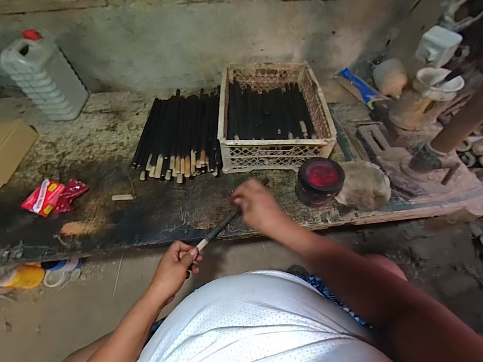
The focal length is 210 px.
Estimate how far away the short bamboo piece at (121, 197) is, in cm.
59.8
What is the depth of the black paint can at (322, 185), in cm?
56.8
